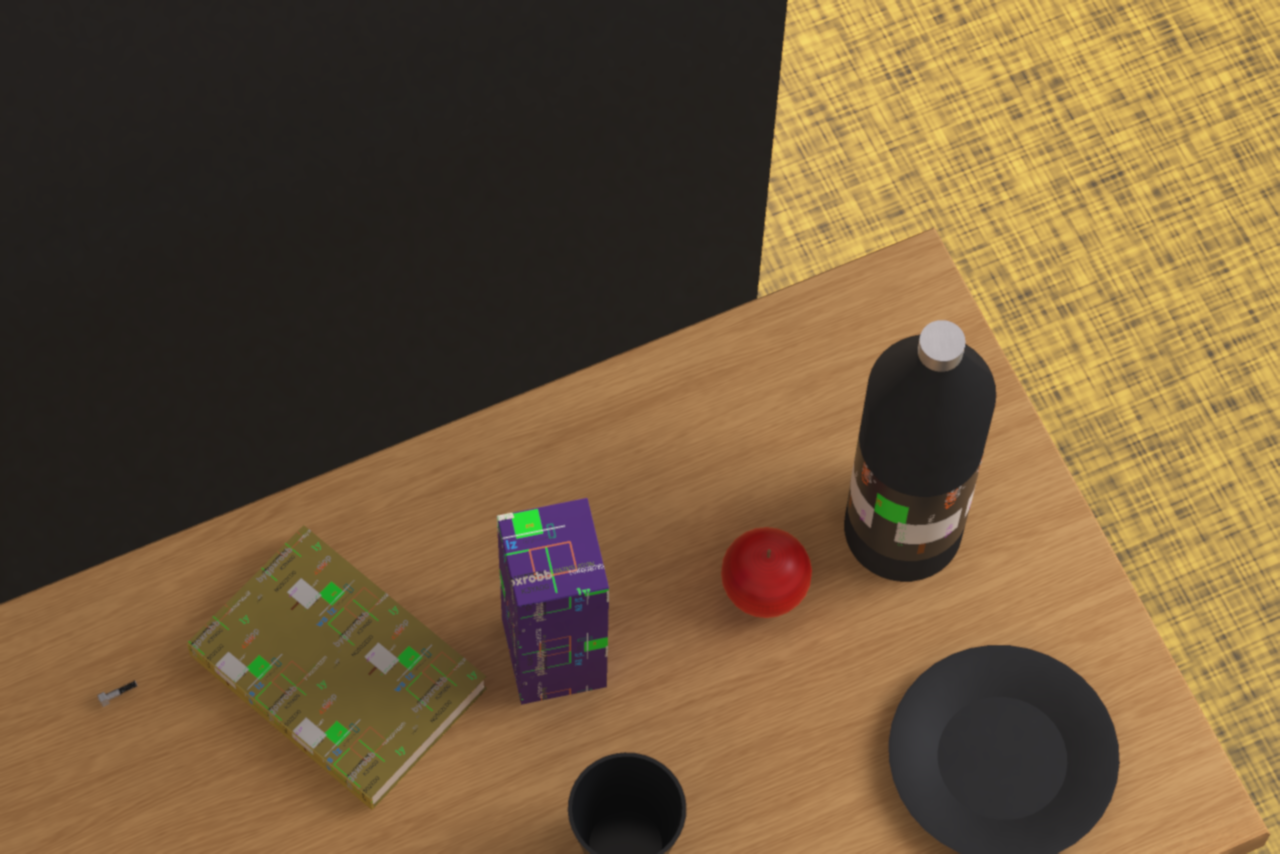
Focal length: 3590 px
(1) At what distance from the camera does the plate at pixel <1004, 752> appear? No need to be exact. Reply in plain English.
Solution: The camera's distance to the plate at pixel <1004, 752> comes out to 8 feet.
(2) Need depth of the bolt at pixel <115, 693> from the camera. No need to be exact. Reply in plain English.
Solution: The bolt at pixel <115, 693> appears at a camera distance of 8 feet.
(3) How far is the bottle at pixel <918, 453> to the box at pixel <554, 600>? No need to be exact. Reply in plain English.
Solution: The estimated distance from the box at pixel <554, 600> to the bottle at pixel <918, 453> is 1 foot.
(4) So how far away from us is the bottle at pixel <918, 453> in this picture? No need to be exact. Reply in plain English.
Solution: Relative to the camera, the bottle at pixel <918, 453> sits at a depth of 8 feet.
